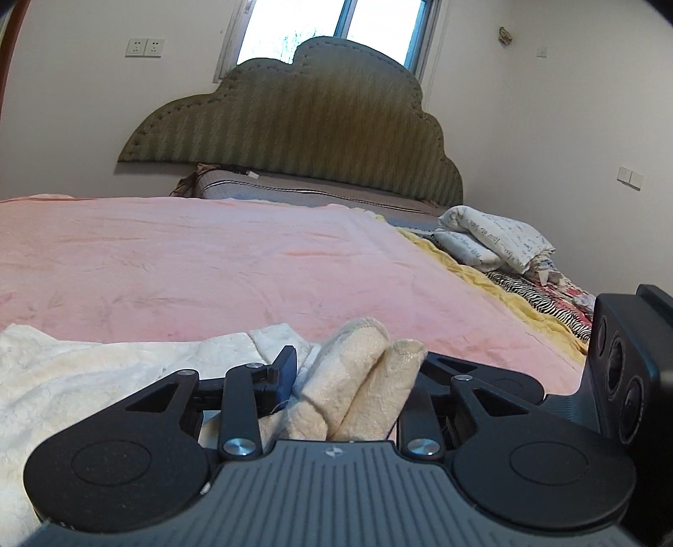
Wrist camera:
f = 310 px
Taking depth into account, pixel <347, 266> and pixel <528, 143> are 187.4 cm apart.
From the viewpoint, pixel <259, 94> is farther than pixel <347, 266> by approximately 66.9 cm.
In this image, pixel <361, 91> is behind pixel <413, 390> by roughly 128.6 cm.
The estimated distance from pixel <259, 94> to pixel <500, 144> is 160.5 cm.
